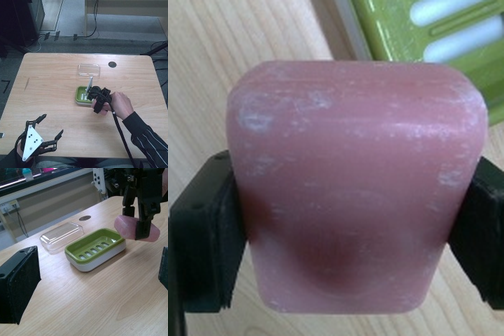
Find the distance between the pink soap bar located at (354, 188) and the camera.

Looking through the camera, the pink soap bar located at (354, 188) is about 7.0 centimetres away.

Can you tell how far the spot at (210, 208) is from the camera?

In this image, the depth of the spot at (210, 208) is roughly 6.4 centimetres.

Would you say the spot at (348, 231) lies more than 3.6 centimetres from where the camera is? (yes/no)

yes

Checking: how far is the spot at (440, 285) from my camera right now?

The camera sees the spot at (440, 285) at a depth of 18.5 centimetres.

